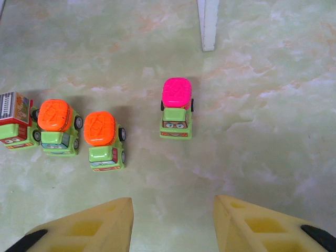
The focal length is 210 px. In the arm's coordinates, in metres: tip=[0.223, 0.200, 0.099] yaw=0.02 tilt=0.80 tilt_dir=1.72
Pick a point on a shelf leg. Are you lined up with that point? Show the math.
Shelf leg: at (207, 23)
Where the gripper would land, going straight down: (187, 203)
Error right in the picture ≈ 0.030 m
Error up in the picture ≈ 0.151 m
Picture right, in the arm's axes = (cos(yaw), sin(yaw)) = (cos(0.02), sin(0.02)) = (1.000, 0.020)
Picture up, in the arm's axes = (-sin(yaw), cos(yaw)) = (-0.020, 1.000)
Move = error right × picture right + error up × picture up = 0.030 × (1.000, 0.020) + 0.151 × (-0.020, 1.000) = (0.027, 0.152) m
New position = tip + move = (0.223, 0.200) + (0.027, 0.152) = (0.250, 0.352) m
Distance to move = √(0.027² + 0.152²) = 0.154 m
Lined up (within 0.02 m)? 0.154 ≥ 0.02, so no
